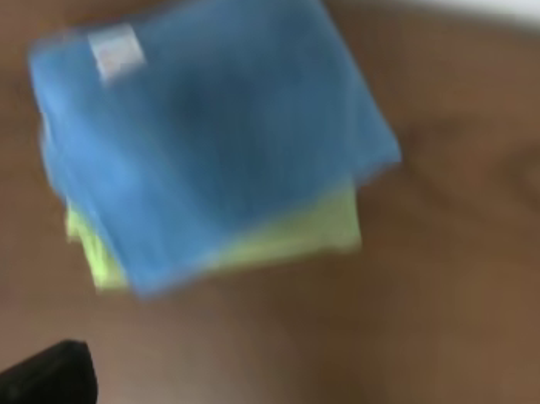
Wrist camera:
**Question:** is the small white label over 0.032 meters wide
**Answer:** nope

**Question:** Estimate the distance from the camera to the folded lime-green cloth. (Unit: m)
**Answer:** 0.274

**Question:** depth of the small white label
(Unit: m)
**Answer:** 0.224

